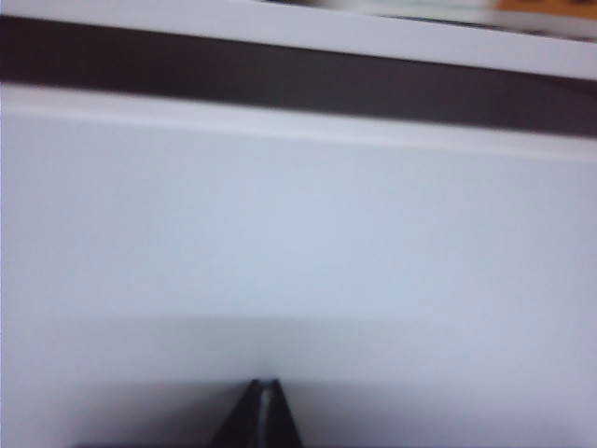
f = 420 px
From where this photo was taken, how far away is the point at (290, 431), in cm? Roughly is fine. about 8 cm
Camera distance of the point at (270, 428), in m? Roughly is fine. about 0.08 m
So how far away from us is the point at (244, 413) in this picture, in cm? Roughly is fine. about 8 cm
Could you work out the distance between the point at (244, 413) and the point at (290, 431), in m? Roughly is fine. about 0.01 m
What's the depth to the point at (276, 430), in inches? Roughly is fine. about 3 in
